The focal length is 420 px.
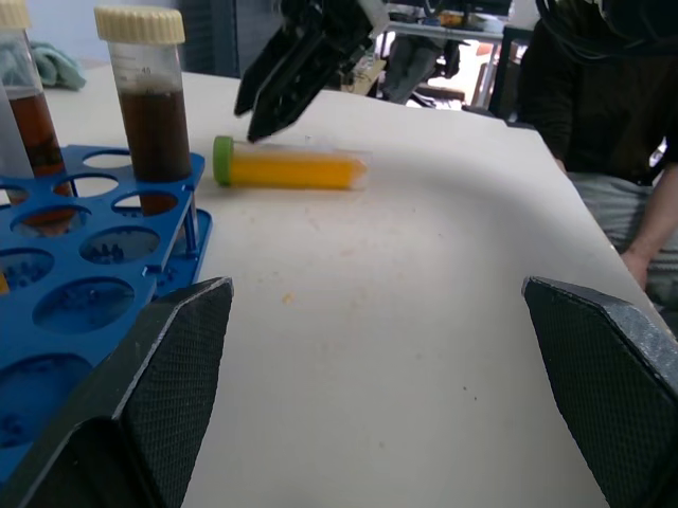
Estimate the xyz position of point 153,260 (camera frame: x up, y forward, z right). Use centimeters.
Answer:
(-0.2, 15.3, -6.8)

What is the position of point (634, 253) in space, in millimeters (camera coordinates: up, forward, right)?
(6, 872, 628)

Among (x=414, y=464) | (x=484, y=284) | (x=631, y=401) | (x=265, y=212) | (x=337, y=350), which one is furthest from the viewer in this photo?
(x=265, y=212)

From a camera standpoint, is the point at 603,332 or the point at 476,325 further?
the point at 476,325

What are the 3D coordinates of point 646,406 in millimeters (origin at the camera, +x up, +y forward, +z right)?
(-22, 61, 46)

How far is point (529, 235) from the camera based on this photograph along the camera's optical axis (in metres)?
0.29

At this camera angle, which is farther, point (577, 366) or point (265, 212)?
point (265, 212)

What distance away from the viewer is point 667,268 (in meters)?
0.87

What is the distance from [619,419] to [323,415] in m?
0.11

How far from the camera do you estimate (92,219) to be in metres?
0.17

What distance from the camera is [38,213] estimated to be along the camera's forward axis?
0.18m

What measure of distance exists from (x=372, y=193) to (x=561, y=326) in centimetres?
24.5

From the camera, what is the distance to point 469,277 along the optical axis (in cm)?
24.0

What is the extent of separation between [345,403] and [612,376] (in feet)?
0.35

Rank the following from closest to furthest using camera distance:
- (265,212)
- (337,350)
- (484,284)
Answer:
(337,350) → (484,284) → (265,212)

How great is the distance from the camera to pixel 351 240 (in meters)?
0.26

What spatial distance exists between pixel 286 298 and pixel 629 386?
0.16 metres

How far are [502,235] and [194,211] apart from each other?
0.20m

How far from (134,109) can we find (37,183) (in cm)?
5.9

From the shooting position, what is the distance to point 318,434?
148 millimetres

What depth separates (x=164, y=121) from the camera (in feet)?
0.65

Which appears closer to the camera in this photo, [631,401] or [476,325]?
[631,401]

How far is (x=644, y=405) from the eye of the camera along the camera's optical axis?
61 mm
